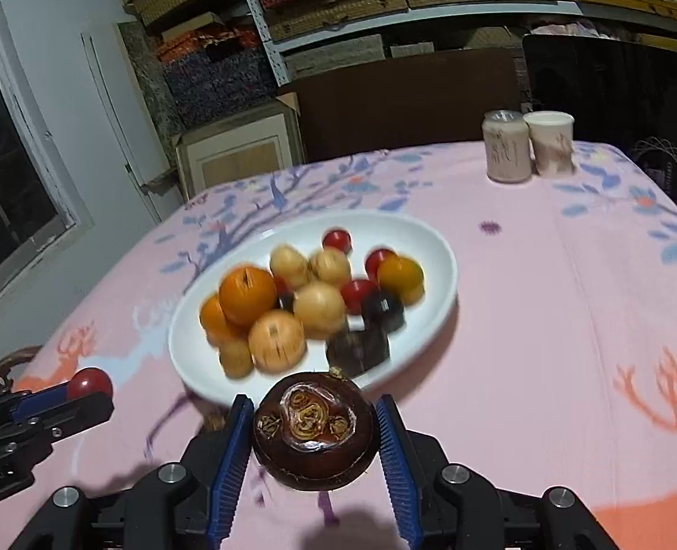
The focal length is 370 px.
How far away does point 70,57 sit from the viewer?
103.5 cm

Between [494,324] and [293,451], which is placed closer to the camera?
[293,451]

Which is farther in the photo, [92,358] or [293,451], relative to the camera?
[92,358]

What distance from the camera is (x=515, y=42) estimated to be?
3.367ft

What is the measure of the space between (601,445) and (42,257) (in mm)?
1593

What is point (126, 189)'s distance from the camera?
4.600ft

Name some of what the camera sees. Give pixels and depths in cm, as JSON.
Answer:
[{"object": "wrinkled dark fruit", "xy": [314, 438], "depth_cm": 10.1}]

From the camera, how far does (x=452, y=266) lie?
10.89 inches

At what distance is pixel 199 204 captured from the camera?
70.4 centimetres

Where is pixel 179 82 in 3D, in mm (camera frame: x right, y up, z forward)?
(-751, 962, 1497)

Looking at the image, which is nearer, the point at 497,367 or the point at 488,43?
the point at 497,367

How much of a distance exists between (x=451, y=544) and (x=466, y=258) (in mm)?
311

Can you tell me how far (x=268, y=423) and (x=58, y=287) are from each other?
1.46m

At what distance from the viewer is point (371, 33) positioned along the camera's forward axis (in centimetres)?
117.2

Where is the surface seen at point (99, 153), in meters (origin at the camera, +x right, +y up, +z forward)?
(-0.996, 0.545, 1.258)

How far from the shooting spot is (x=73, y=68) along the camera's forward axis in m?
1.06

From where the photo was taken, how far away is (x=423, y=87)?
45.95 inches

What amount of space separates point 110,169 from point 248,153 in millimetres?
614
